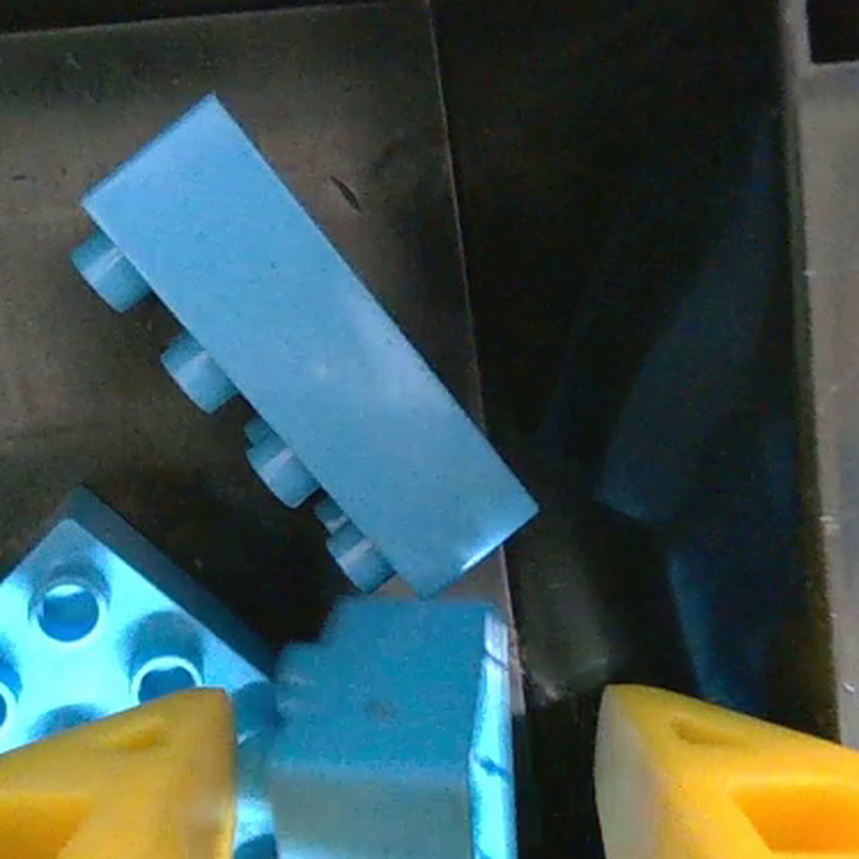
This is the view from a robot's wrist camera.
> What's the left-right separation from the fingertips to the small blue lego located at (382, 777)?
left: 0.3 cm
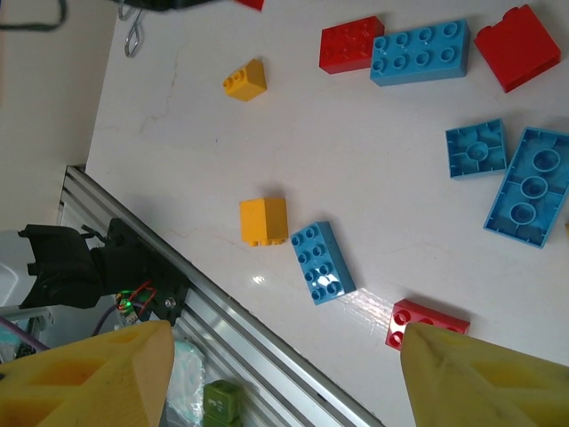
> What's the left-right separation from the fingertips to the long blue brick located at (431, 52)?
right: 9.8 cm
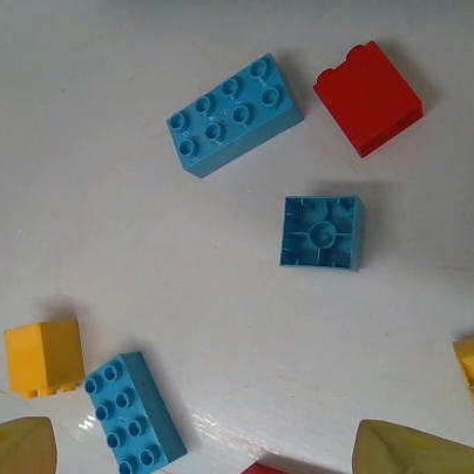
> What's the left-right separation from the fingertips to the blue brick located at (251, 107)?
right: 2.3 cm
